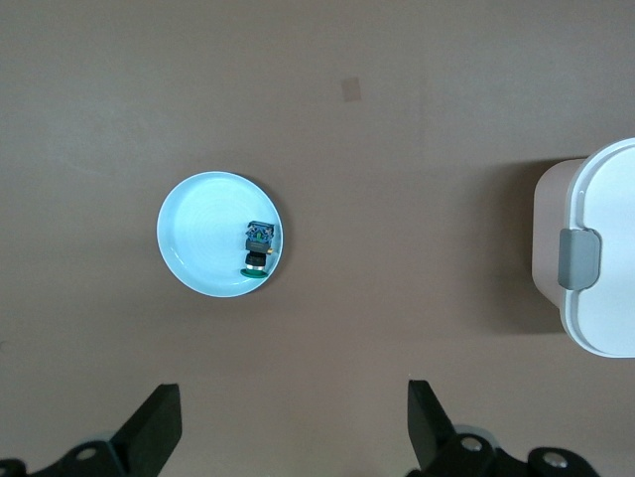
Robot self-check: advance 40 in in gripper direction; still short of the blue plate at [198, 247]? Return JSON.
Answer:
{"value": false}
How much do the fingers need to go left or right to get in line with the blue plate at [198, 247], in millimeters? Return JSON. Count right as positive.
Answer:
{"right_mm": -172}
